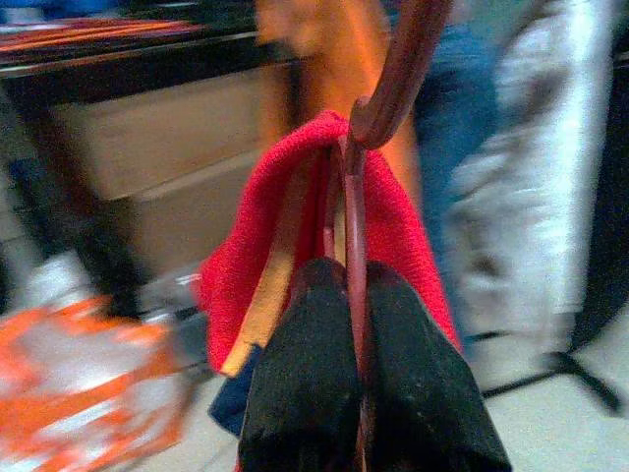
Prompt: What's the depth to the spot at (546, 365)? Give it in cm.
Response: I'd estimate 89.5 cm.

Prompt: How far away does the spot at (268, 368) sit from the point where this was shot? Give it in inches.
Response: 2.5 in.

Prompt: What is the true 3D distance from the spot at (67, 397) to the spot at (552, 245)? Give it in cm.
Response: Best guess: 72.9 cm.

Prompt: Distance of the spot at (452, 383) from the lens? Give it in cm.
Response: 6.0 cm or so.

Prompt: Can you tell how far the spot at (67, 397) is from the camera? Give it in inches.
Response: Its depth is about 25.0 in.

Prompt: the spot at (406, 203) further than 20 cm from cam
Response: no

